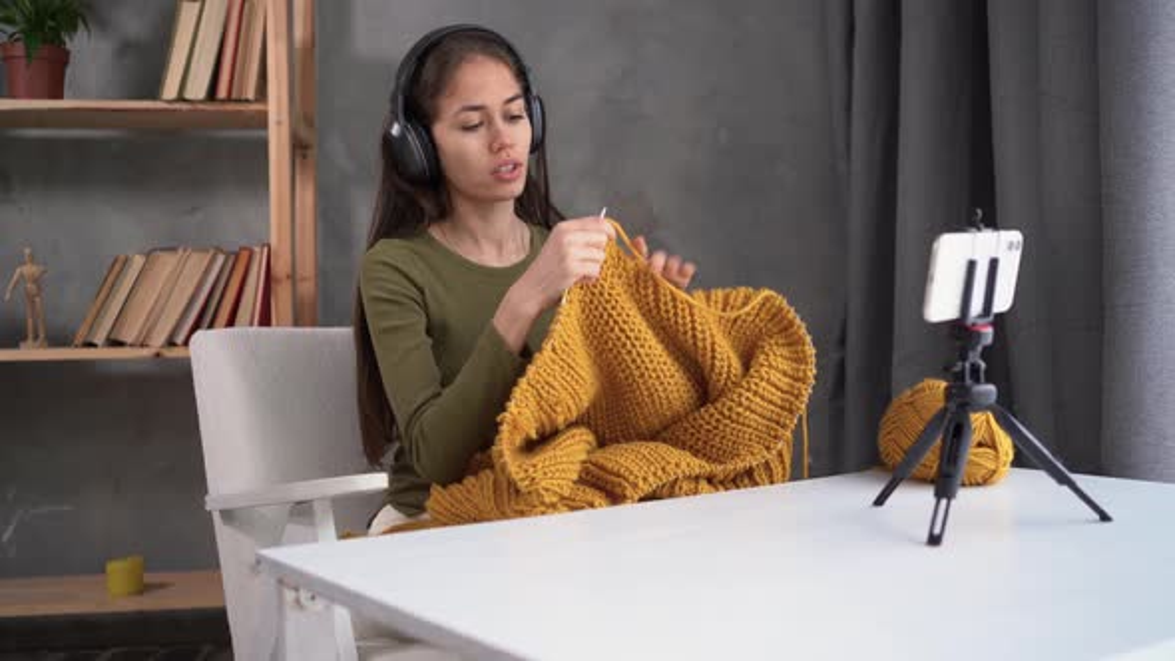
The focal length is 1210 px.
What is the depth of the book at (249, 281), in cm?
229.3
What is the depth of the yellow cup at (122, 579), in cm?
231.2
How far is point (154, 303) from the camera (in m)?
2.289
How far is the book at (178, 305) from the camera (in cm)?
228.3
